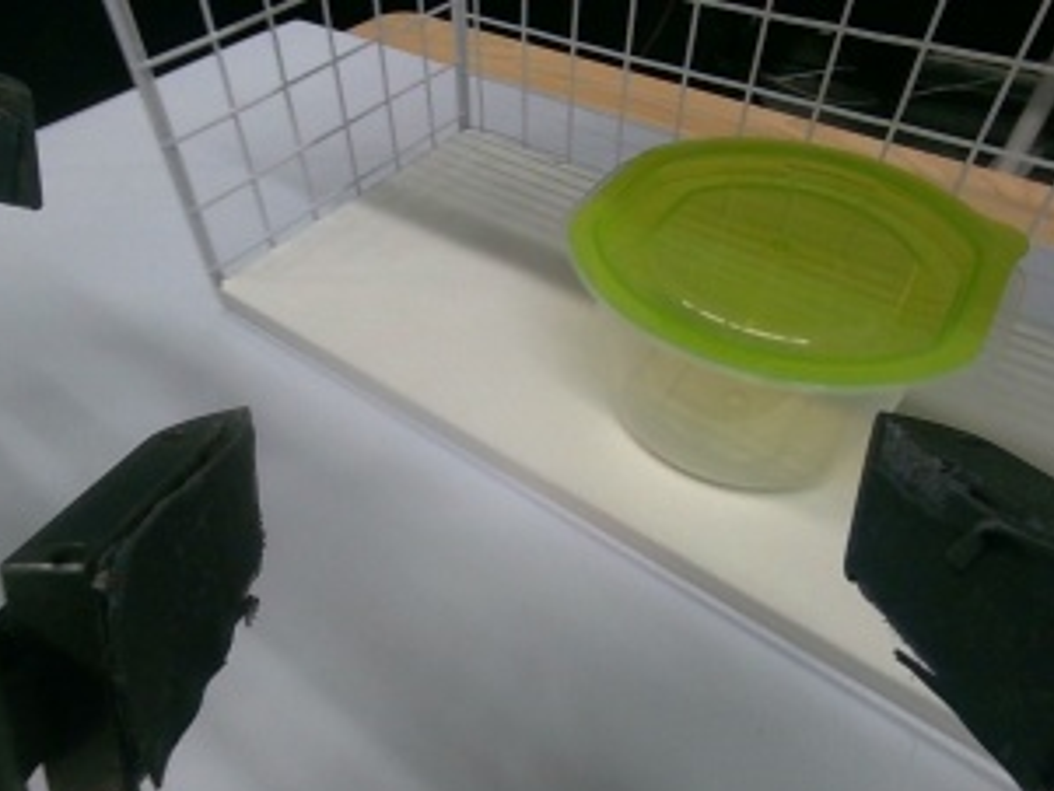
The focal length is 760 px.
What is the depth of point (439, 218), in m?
0.321
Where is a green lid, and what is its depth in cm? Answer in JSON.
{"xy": [775, 253], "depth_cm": 20.2}
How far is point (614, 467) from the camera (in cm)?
22.8
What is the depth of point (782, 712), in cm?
19.0
